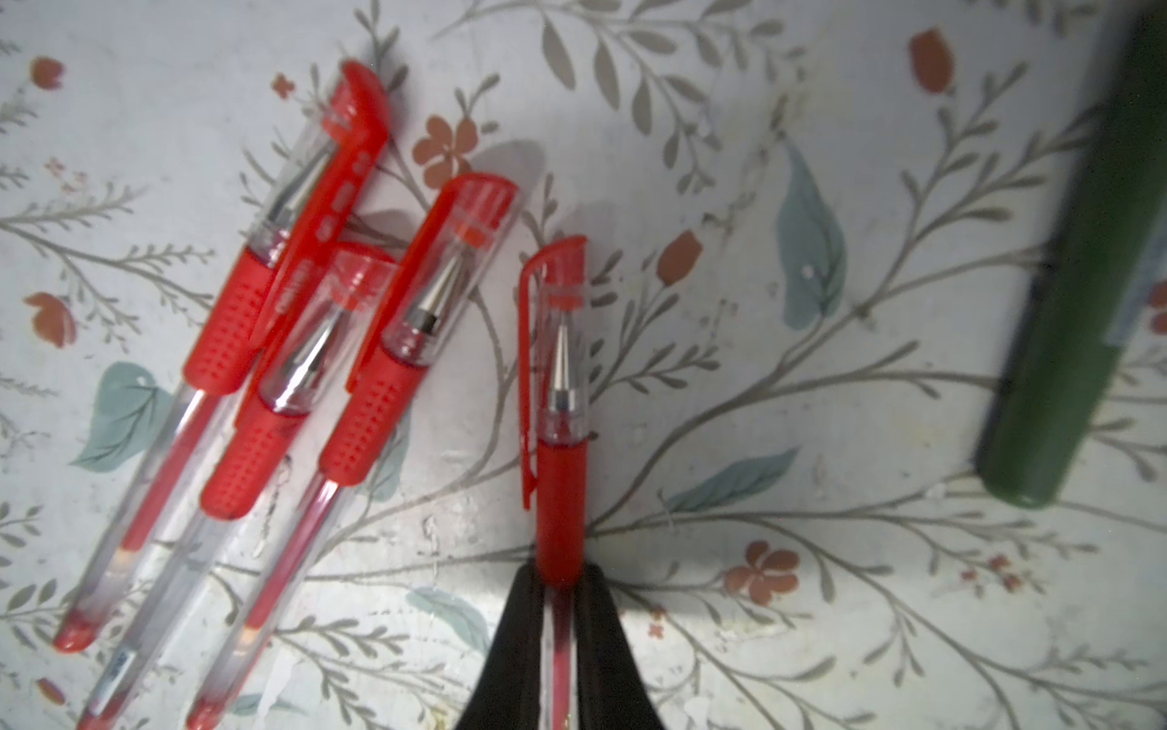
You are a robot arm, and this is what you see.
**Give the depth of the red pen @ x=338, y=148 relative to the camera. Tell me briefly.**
From the viewpoint of this photo, the red pen @ x=338, y=148 is 2.8 in away.

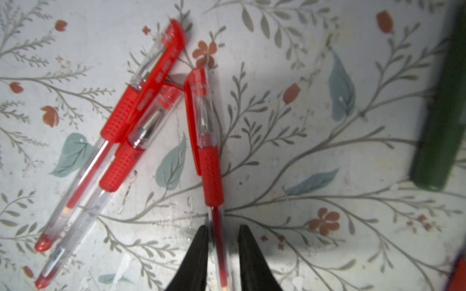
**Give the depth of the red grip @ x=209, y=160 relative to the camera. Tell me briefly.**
From the viewpoint of this photo, the red grip @ x=209, y=160 is 3.3 in away.

